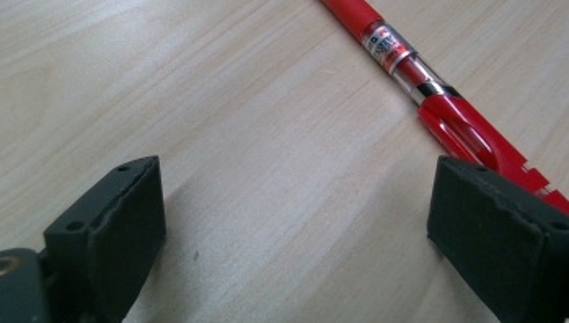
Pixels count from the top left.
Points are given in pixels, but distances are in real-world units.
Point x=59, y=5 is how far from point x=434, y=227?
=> Approximately 165 mm
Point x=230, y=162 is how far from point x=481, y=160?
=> Approximately 77 mm
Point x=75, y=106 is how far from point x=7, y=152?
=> Approximately 25 mm
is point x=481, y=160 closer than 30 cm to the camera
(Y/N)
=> Y
